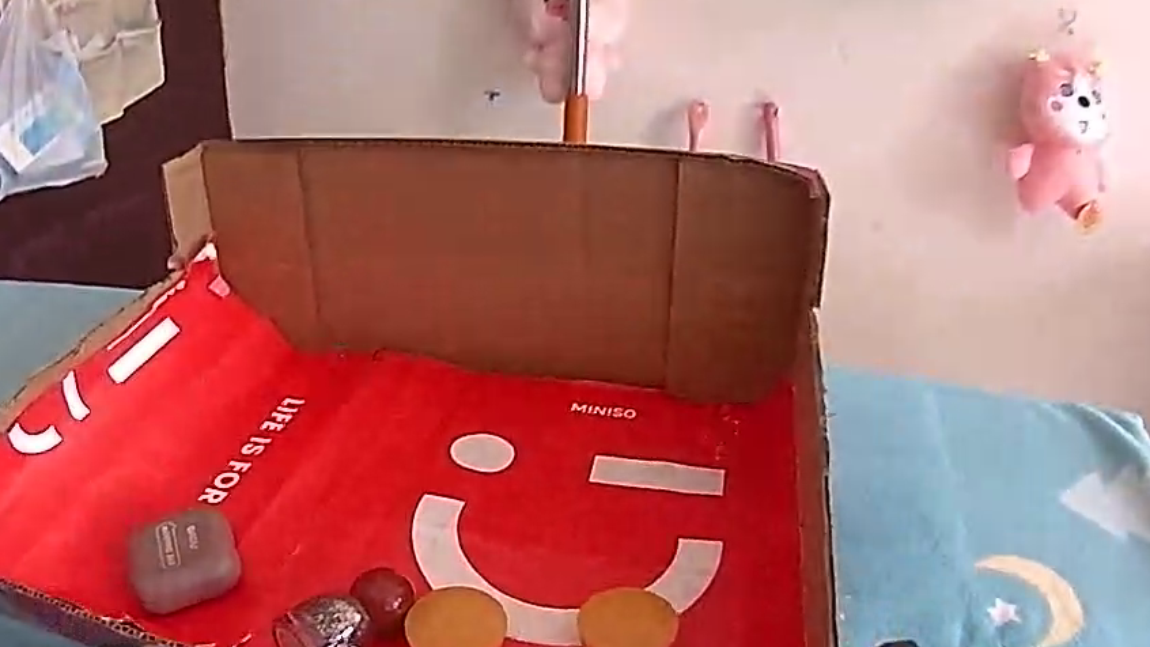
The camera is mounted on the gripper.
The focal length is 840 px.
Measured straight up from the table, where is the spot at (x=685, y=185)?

It's 12.9 cm up.

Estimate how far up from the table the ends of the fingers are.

The tips are 14.5 cm up.

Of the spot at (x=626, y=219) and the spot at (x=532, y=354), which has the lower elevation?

It's the spot at (x=532, y=354).

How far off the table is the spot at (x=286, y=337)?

Its height is 1.5 cm.

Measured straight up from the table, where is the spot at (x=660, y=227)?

Its height is 10.4 cm.

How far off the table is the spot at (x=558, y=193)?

It's 11.8 cm up.

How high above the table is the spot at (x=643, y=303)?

Its height is 6.0 cm.

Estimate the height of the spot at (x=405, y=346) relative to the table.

Its height is 1.8 cm.

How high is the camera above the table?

The camera is at 24.4 cm.

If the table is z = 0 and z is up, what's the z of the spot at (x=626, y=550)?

Its height is 0.0 cm.

